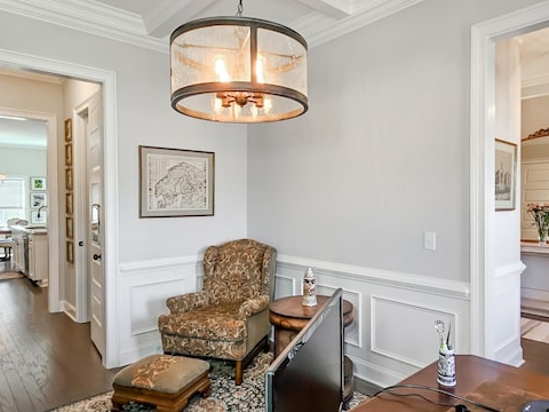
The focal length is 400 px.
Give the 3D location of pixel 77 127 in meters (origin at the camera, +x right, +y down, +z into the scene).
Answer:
(-2.24, -0.89, 4.71)

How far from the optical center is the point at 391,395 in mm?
1233

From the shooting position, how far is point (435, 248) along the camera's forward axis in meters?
2.56

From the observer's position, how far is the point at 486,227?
2296 millimetres

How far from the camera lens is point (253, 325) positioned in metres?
3.12

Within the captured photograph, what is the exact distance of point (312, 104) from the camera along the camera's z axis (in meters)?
3.43

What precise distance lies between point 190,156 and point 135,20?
1.20 metres

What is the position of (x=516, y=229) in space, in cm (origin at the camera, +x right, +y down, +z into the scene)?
(196, 19, 306)

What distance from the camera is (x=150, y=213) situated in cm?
358

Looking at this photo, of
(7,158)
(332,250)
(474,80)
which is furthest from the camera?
(7,158)

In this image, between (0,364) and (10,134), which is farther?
(10,134)

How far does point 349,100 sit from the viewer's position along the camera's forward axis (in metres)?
3.11

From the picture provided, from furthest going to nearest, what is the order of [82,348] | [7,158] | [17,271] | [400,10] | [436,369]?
[7,158] → [17,271] → [82,348] → [400,10] → [436,369]

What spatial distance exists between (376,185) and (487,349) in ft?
4.28

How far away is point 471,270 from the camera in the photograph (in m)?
2.35

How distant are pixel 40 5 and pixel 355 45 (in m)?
2.33

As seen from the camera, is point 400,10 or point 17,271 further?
point 17,271

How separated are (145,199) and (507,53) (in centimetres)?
322

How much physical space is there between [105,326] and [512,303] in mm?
3277

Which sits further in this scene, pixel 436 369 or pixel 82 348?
pixel 82 348

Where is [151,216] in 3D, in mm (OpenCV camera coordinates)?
(-1075, 96, 3591)

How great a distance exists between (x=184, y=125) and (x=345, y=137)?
5.07ft

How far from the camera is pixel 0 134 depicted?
9568 millimetres
